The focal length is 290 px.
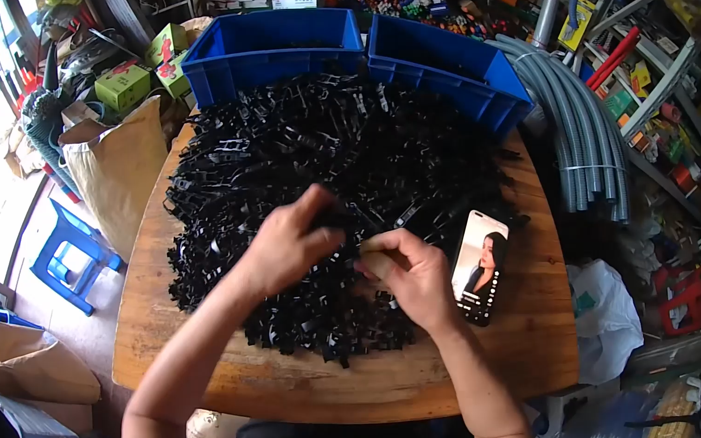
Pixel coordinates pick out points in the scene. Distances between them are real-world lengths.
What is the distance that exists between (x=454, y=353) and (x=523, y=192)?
389 millimetres

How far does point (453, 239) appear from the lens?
0.387 metres

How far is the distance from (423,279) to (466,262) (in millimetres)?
153

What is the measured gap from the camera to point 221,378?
280 mm

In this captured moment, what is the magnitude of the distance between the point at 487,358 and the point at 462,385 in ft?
0.238

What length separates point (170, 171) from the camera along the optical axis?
41.9cm

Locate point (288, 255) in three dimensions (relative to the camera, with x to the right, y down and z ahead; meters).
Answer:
(-0.050, 0.029, 0.226)

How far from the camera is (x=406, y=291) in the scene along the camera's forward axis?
0.823 feet

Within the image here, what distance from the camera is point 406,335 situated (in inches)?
12.96

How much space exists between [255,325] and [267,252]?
5.44 inches

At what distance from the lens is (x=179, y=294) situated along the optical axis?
0.319 m

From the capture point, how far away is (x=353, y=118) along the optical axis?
1.391ft

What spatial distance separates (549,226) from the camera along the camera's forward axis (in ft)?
1.486

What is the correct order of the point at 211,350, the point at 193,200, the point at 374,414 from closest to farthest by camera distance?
the point at 211,350 → the point at 374,414 → the point at 193,200

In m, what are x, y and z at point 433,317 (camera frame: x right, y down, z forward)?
(0.077, 0.090, 0.244)

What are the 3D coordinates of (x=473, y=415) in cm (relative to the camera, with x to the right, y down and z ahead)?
(14.6, 22.8, 25.3)

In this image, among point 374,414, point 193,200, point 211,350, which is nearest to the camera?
point 211,350

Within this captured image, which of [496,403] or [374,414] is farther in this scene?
[374,414]

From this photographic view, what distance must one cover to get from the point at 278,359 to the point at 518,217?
440 millimetres

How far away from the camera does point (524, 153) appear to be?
0.549 metres

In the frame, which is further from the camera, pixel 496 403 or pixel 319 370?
pixel 319 370

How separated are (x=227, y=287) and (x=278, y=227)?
0.224 feet

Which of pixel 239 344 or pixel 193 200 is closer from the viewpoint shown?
pixel 239 344
